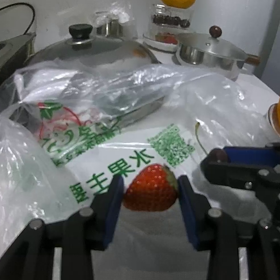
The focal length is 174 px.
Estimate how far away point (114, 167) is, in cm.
17.3
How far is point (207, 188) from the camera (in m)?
0.163
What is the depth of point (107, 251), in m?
0.115
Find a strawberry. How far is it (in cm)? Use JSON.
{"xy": [152, 192], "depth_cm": 10.1}
